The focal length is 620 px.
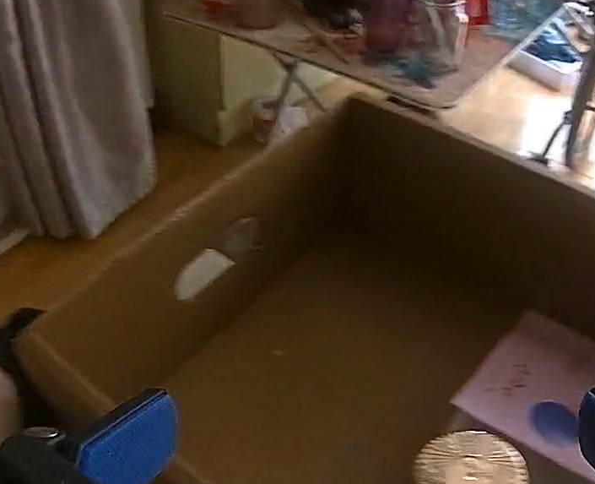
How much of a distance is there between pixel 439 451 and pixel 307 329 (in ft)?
0.456

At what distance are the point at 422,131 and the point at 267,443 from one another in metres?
0.214

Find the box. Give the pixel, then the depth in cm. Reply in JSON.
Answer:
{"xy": [300, 342], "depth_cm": 40.7}

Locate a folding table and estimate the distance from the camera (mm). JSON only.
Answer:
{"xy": [350, 37], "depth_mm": 919}

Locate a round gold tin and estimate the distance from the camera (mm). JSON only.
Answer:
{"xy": [472, 480], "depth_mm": 286}

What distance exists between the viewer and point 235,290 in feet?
1.358

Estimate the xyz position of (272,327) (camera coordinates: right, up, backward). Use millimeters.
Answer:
(-17, -56, -417)

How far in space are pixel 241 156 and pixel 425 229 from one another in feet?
3.436

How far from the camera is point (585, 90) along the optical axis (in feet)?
3.837

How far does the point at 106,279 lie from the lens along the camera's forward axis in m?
0.307

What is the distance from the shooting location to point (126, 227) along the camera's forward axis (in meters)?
1.276

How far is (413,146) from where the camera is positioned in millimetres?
407

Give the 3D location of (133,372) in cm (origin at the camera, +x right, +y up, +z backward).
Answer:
(-9.4, -7.3, -34.8)

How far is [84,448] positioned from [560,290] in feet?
1.181

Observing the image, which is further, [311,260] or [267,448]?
[311,260]

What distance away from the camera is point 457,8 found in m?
0.806

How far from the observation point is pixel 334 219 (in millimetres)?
470

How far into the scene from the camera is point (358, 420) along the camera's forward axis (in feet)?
1.187

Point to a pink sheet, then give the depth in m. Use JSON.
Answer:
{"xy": [561, 376], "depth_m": 0.352}

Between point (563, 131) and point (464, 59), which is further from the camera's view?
point (563, 131)

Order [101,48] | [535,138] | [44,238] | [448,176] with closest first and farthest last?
[448,176], [101,48], [44,238], [535,138]
